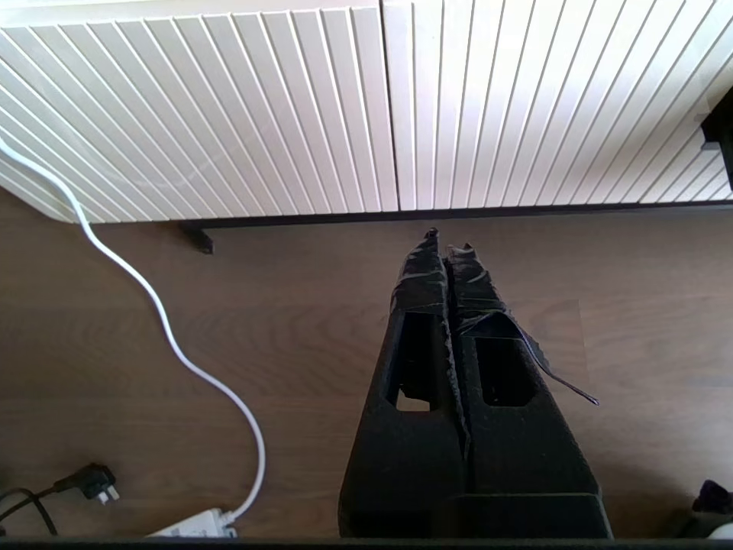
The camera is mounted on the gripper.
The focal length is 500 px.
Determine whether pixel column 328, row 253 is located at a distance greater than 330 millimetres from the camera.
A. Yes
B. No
A. Yes
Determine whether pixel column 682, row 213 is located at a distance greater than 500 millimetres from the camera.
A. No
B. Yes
B. Yes
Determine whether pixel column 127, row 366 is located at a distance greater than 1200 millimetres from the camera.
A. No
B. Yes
A. No
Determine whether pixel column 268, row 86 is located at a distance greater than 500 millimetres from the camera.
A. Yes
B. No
B. No
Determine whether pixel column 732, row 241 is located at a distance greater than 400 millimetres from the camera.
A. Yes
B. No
A. Yes
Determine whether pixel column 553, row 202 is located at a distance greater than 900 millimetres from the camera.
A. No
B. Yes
A. No
